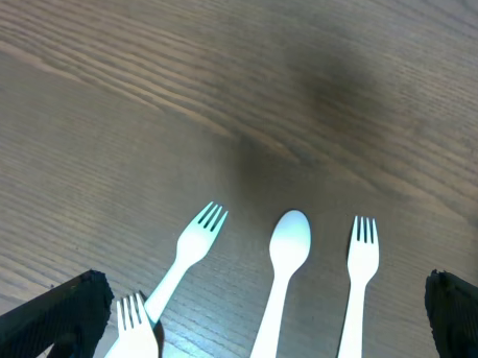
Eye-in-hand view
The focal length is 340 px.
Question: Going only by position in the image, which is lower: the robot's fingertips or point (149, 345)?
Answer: point (149, 345)

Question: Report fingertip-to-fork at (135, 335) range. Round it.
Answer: 0.22 metres

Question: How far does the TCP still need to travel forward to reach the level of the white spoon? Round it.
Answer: 0.16 metres

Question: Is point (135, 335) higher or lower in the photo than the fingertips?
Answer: lower

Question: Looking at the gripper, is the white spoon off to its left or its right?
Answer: right

